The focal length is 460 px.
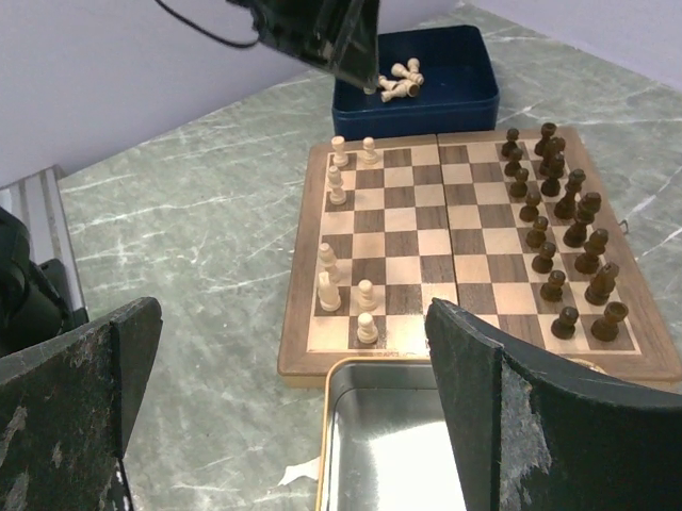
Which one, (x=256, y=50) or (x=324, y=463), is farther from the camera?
(x=256, y=50)

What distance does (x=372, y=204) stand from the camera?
1.526 ft

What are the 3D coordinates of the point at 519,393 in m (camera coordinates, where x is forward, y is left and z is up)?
(0.086, -0.032, -0.025)

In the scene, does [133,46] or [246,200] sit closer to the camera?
[246,200]

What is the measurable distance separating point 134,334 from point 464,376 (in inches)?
3.50

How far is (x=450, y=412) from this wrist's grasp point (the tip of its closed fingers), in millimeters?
56

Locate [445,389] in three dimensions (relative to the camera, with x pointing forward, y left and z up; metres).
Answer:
(0.131, -0.029, -0.037)

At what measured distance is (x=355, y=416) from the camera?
1.151 ft

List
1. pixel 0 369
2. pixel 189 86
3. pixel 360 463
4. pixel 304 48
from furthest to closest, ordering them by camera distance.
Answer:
pixel 189 86, pixel 360 463, pixel 304 48, pixel 0 369

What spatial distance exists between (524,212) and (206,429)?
33.1cm

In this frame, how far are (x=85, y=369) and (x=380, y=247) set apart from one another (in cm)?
34.4

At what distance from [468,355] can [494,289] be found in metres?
0.289

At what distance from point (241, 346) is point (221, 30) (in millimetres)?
448

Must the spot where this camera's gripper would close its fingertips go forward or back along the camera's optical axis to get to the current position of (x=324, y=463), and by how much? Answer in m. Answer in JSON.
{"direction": "forward", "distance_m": 0.134}

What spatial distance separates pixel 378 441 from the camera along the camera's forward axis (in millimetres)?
338

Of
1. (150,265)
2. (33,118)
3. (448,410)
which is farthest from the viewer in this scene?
(33,118)

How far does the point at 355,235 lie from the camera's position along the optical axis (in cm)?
44.1

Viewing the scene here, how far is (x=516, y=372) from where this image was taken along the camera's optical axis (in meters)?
0.088

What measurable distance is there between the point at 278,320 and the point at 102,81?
1.371 ft

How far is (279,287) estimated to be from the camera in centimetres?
44.4

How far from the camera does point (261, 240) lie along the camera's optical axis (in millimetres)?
487

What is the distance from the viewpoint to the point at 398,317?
37.9 cm

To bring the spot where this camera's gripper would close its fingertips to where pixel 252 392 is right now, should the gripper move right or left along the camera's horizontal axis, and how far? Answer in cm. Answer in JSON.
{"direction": "left", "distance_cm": 5.8}

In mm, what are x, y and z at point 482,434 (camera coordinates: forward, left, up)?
(104, -31, -40)

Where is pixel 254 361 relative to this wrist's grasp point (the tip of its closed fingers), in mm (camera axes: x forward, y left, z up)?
(246, 59, -73)

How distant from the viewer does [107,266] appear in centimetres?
48.7

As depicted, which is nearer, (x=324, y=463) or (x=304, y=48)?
(x=324, y=463)
